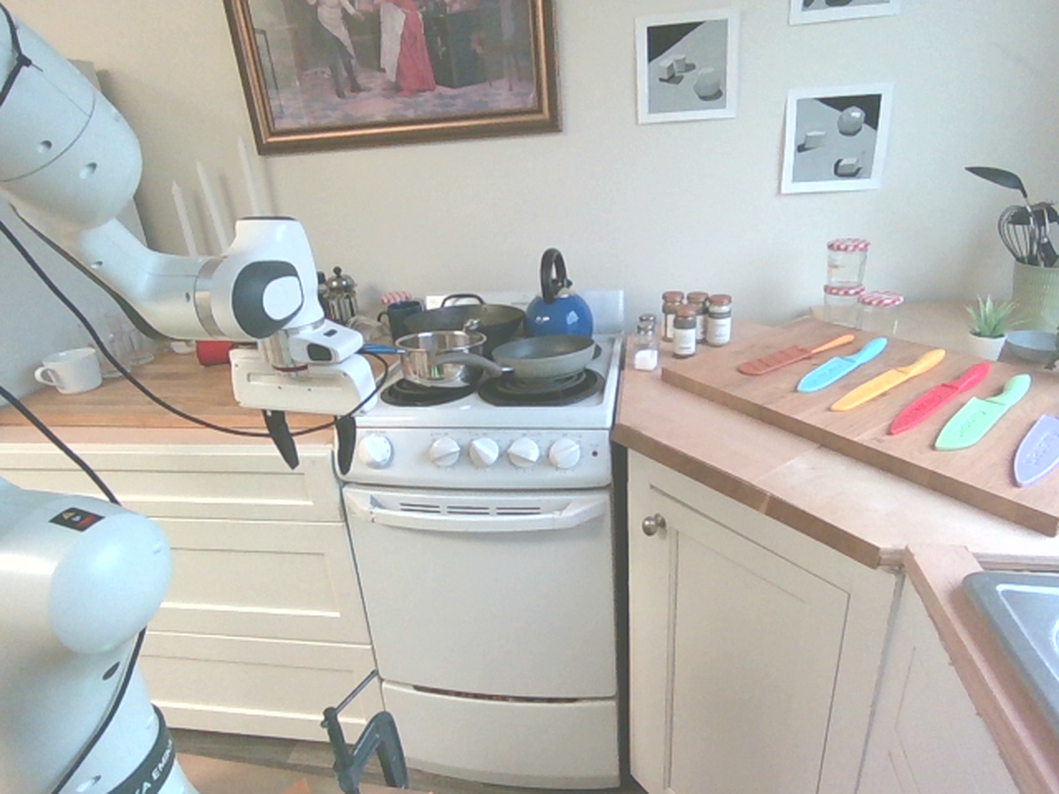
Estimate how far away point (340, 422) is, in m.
0.868
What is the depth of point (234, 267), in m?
0.696
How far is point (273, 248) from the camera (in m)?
0.746
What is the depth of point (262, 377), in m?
0.869
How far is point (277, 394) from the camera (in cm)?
87.0
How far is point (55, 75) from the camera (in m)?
0.456
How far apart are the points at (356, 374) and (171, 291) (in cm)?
22.5
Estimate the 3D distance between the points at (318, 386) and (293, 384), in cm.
3.8
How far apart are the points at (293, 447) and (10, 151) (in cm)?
53.6
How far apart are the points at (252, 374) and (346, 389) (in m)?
0.145
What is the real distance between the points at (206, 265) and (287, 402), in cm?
22.6
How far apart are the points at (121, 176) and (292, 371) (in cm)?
34.6
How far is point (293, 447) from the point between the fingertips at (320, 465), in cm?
4.7
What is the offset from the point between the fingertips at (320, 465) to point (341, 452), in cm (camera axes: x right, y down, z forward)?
4.2, -2.2, -3.8
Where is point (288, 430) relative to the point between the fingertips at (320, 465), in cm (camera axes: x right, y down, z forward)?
-4.1, -5.0, -1.1
